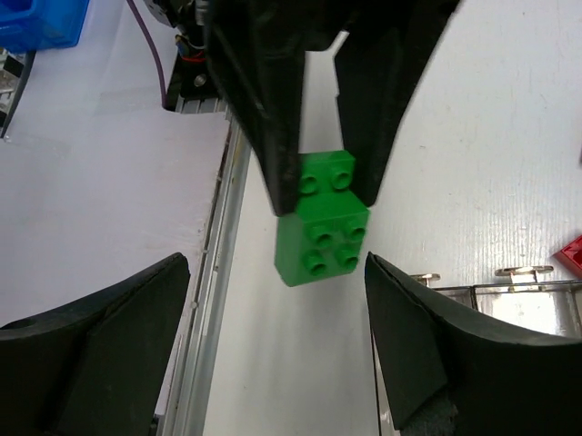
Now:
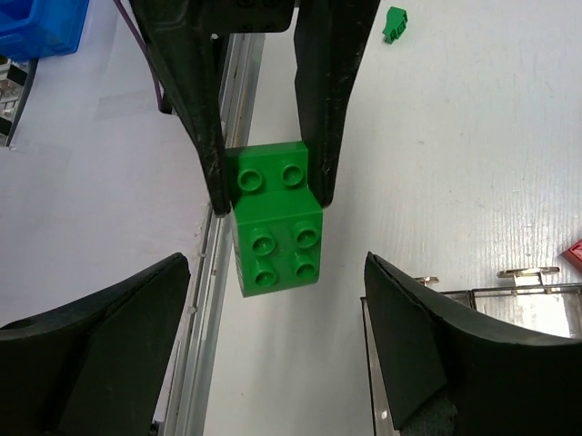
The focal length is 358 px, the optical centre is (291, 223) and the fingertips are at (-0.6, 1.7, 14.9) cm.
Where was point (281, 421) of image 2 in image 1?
[283, 414]
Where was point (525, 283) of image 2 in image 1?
[521, 281]
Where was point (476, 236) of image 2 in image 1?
[474, 237]
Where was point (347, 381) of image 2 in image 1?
[350, 377]
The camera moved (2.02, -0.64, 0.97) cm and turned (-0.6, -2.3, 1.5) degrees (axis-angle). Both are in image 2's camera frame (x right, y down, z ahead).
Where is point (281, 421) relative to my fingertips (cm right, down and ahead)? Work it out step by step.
Same point in image 1: (283, 414)
Lens distortion: small
With the camera's turn undone = (283, 414) rotated by (0.6, 2.3, -1.5) degrees = (302, 409)
Shift in x = 302 − 281 = 21 px
Pixels from centre = 302 − 291 = 11 px
Depth = (focal length × move right − pixels from centre × move ahead) ÷ shift = (358 × 2.02 − 11 × 0.97) ÷ 21 = (723.16 − 10.67) ÷ 21 = 712.49 ÷ 21 = 33.9 cm
Right of the camera ≈ -0.9 cm
Down from the camera ≈ 19.0 cm
From the fingertips = (right, down, depth) − fingertips = (-0.9, 19.0, 33.9) − (-0.6, 1.7, 14.9) = (-0.3, 17.3, 19.0) cm
Would the fingertips close on that exact spot? no
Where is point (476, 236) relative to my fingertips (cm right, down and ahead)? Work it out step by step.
Same point in image 1: (474, 237)
Lens distortion: small
With the camera's turn undone = (474, 237) rotated by (0.6, 2.3, -1.5) degrees = (493, 228)
Shift in x = 493 − 476 = 17 px
Pixels from centre = 493 − 291 = 202 px
Depth = (focal length × move right − pixels from centre × move ahead) ÷ shift = (358 × 2.02 − 202 × 0.97) ÷ 17 = (723.16 − 195.94) ÷ 17 = 527.22 ÷ 17 = 31.0 cm
Right of the camera ≈ 16.3 cm
Down from the camera ≈ 1.2 cm
From the fingertips = (right, down, depth) − fingertips = (16.3, 1.2, 31.0) − (-0.6, 1.7, 14.9) = (16.9, -0.5, 16.1) cm
Would the fingertips close on that exact spot? no
